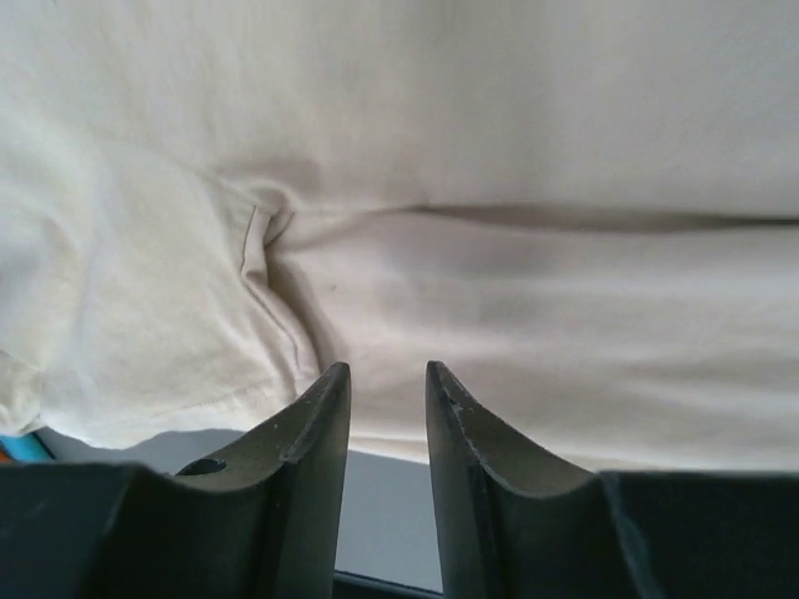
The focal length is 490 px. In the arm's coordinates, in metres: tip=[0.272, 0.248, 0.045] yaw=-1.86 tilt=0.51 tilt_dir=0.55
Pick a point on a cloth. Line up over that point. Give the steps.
Cloth: at (537, 196)
Spot straight below the gripper: (421, 319)
Gap right in the picture ≈ 0.033 m
Gap up in the picture ≈ 0.050 m
Picture right, in the arm's axes = (cos(yaw), sin(yaw)) = (cos(-1.86), sin(-1.86)) = (-0.285, -0.958)
Picture up, in the arm's axes = (-sin(yaw), cos(yaw)) = (0.958, -0.285)
Move = gap right × picture right + gap up × picture up = 0.033 × (-0.285, -0.958) + 0.050 × (0.958, -0.285) = (0.038, -0.046) m
Goal = tip + move = (0.272, 0.248) + (0.038, -0.046) = (0.310, 0.202) m
Distance to move = √(0.038² + (-0.046)²) = 0.060 m
Lined up before moving (within 0.02 m)? 0.060 ≥ 0.02, so no
